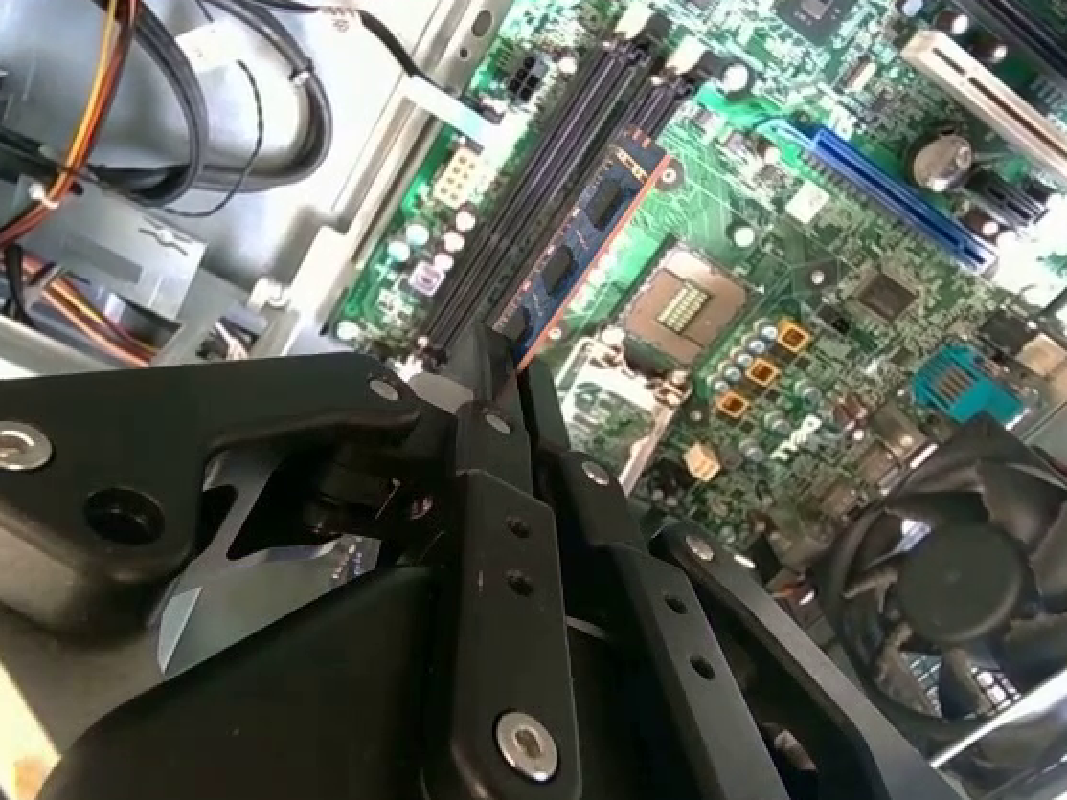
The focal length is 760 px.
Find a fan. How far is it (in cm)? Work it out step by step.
Position in the image: (958, 573)
Opposite edges: (891, 494), (1046, 678)
Size in pixels = sqrt((1046 - 891)**2 + (678 - 494)**2) = 241 px
Actual size ~ 8.4 cm
Depth = focal length * actual size / size in pixels = 760 * 8.4 / 241 = 26.5 cm
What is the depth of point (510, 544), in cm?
8.7
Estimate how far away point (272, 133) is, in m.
0.29
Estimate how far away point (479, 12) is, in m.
0.27
